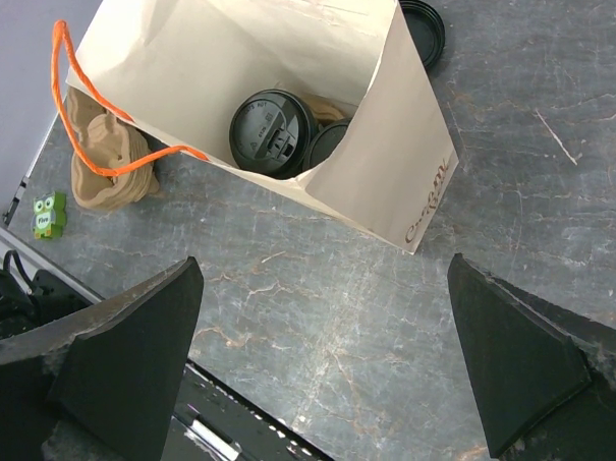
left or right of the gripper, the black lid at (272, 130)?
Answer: left
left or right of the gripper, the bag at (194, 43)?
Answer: left
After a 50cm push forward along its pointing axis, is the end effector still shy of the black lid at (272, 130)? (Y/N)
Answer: N
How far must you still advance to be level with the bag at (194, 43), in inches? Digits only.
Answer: 10.6
